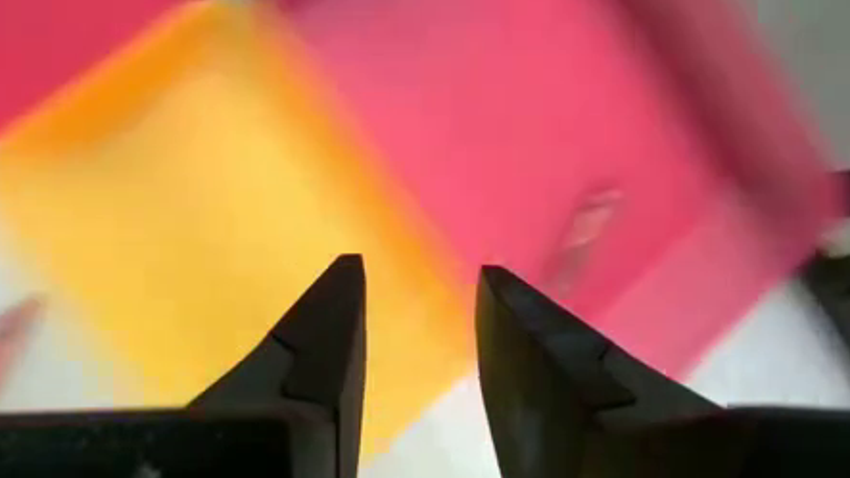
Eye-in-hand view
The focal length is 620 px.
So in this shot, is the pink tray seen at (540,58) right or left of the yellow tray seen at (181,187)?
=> Right
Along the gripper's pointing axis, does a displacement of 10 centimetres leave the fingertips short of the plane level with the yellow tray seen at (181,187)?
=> Yes
